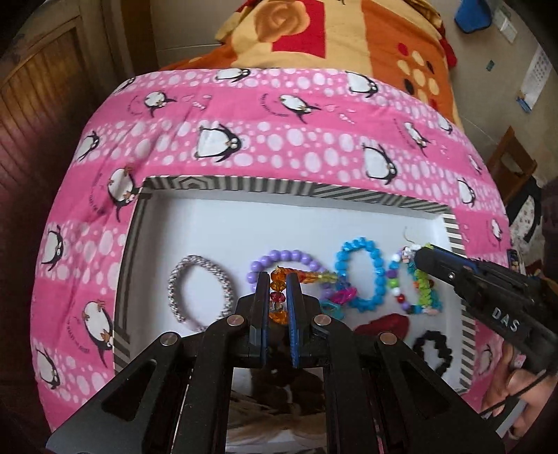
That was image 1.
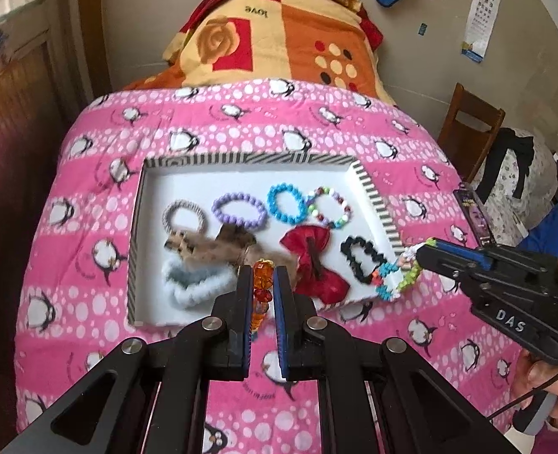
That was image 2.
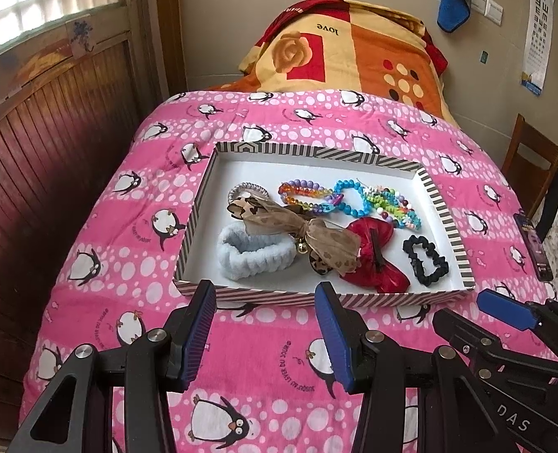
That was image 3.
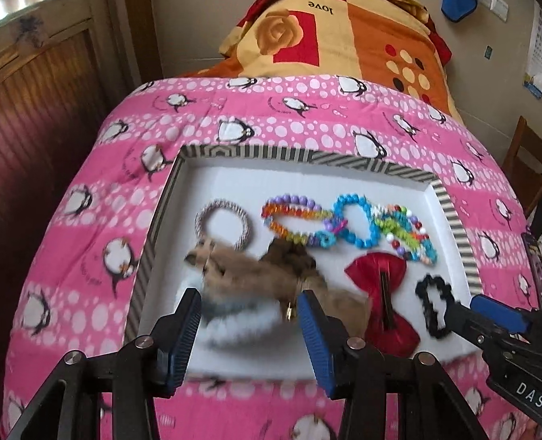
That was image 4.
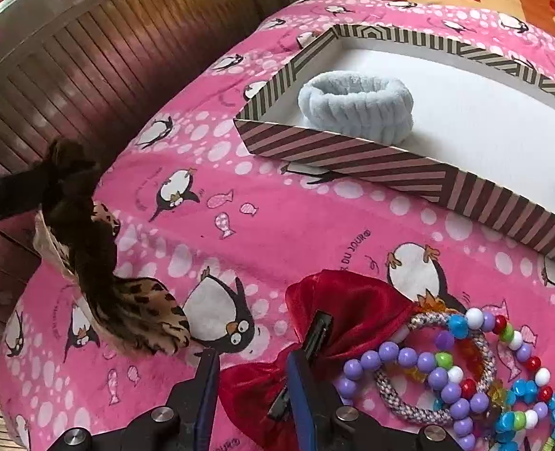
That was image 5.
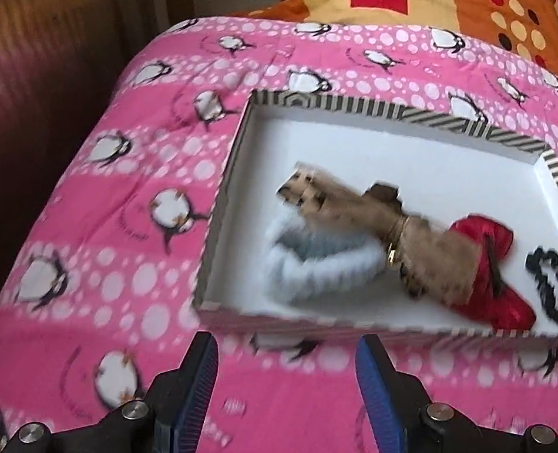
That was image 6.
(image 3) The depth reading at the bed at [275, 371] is 20.6 centimeters.
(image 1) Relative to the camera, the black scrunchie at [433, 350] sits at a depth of 15.9 centimeters.
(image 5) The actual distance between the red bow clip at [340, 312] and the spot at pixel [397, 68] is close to 27.7 centimeters.
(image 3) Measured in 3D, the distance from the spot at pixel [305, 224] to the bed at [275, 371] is 13.8 centimeters.
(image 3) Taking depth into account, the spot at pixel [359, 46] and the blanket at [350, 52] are 4.2 centimeters apart.
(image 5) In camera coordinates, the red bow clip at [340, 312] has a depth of 12.4 centimeters.
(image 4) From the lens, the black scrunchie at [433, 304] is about 19.1 centimeters away.
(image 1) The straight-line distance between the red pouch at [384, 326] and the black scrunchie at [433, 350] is 9.2 centimeters.
